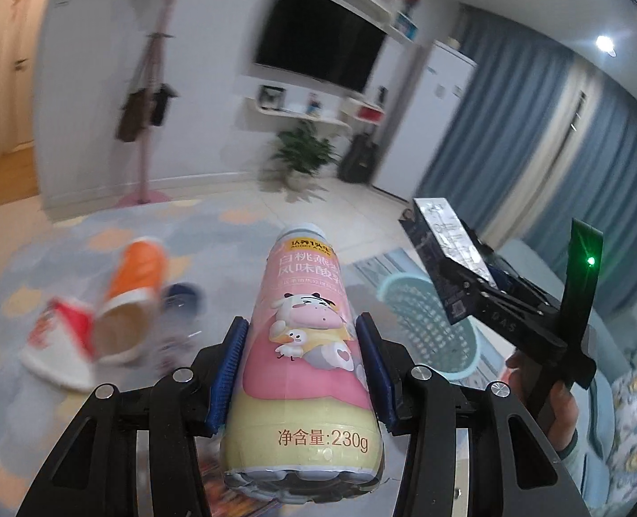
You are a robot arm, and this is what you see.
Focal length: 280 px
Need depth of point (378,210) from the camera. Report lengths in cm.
243.4 cm.
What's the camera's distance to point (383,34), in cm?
165.9 cm.
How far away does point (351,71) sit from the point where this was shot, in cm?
179.7 cm.
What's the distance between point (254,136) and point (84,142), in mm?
1181 mm.
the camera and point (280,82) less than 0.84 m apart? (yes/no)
No.
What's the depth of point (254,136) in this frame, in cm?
180.1 cm.
